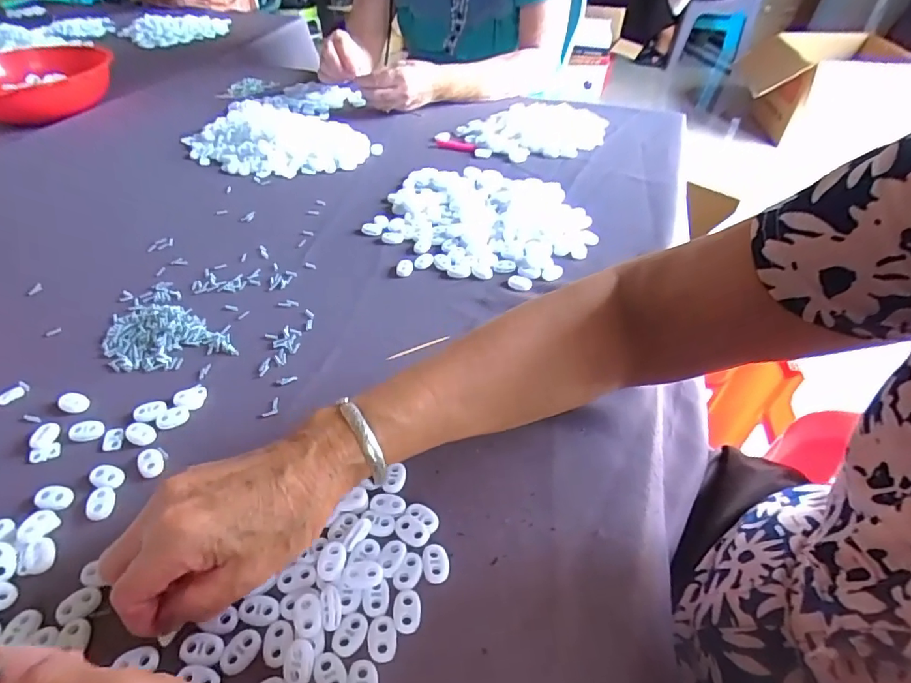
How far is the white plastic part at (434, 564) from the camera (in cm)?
30.1
